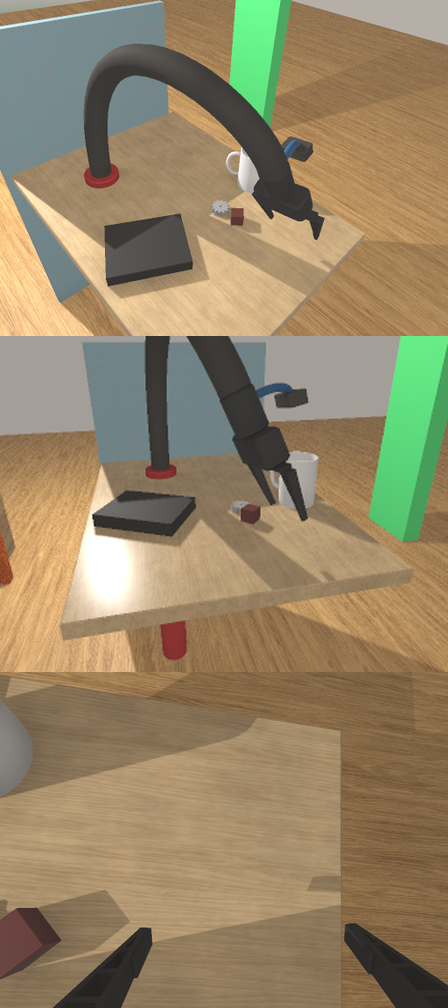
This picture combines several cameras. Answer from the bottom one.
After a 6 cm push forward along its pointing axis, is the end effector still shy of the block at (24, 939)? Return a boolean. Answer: False
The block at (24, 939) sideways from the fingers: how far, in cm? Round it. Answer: Left 14 cm.
